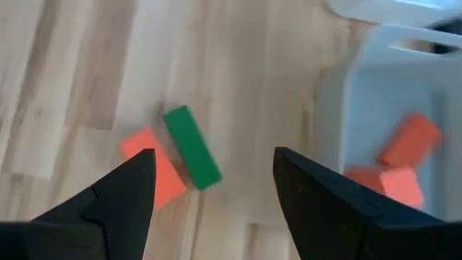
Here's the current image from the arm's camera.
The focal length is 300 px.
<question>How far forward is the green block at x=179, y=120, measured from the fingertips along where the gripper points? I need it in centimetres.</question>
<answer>15.2</answer>
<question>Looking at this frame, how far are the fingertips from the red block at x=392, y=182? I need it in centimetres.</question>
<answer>19.1</answer>
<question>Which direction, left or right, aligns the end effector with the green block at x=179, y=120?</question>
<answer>left</answer>
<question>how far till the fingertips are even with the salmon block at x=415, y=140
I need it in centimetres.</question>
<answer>16.1</answer>
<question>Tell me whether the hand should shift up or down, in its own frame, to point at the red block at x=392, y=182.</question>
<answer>down</answer>
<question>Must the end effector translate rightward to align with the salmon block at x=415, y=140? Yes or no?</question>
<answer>Yes.</answer>
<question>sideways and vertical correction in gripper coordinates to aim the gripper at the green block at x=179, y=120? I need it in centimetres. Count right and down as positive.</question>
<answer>[-1.9, 4.8]</answer>
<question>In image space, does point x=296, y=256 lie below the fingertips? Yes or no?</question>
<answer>Yes.</answer>
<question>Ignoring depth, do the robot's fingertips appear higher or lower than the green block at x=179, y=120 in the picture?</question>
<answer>Lower.</answer>
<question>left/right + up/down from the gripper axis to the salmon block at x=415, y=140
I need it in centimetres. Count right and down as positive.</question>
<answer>[20.8, 7.3]</answer>
